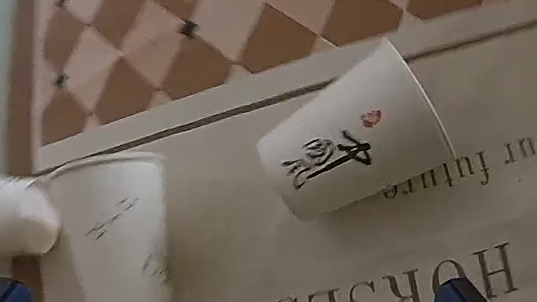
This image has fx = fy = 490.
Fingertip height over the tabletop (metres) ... 0.159
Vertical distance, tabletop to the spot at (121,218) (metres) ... 0.055
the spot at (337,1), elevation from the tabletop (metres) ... 0.000
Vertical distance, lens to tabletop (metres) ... 0.285
